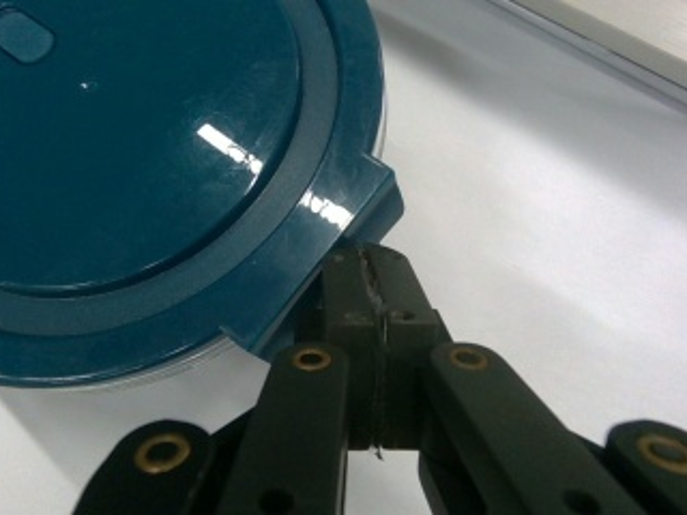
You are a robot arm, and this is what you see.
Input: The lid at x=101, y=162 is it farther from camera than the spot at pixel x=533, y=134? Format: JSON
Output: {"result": false}
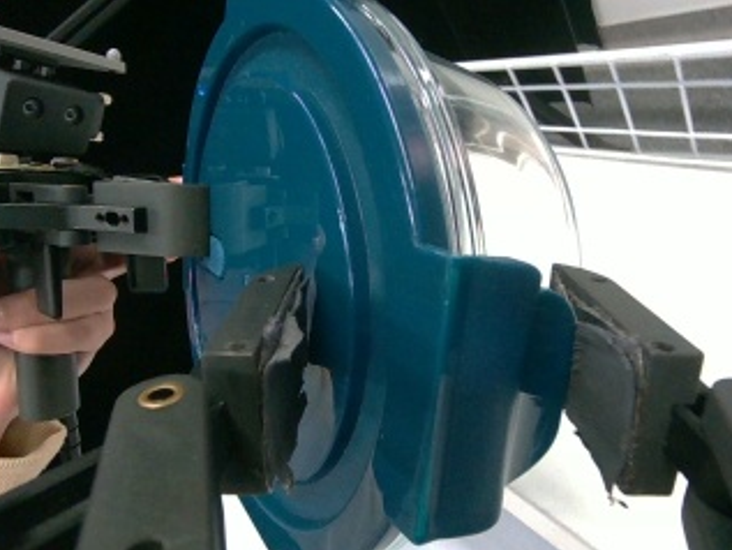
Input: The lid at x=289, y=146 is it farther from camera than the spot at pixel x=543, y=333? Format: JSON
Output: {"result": true}
